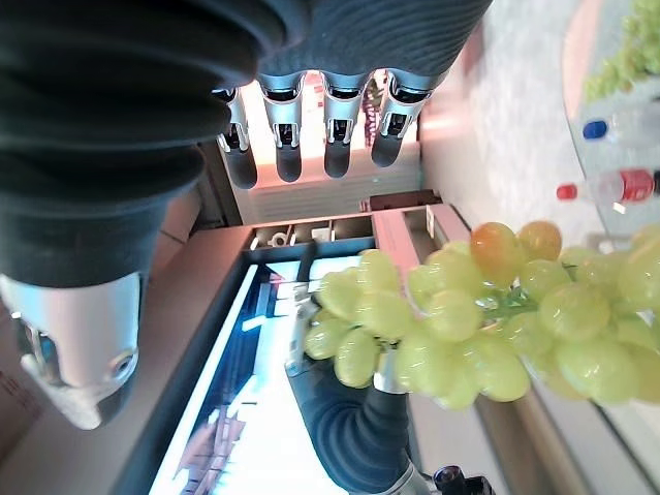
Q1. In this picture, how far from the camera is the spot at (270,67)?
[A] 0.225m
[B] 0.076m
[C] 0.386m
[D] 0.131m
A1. B

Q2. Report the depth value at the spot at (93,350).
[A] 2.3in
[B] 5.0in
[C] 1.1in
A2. A

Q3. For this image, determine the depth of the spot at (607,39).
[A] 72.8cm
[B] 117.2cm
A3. A

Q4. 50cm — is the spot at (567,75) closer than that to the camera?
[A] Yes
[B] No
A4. B

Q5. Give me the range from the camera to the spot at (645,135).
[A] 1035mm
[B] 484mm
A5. B

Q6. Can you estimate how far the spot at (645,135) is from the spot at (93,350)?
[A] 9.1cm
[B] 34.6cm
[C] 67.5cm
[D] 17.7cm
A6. C

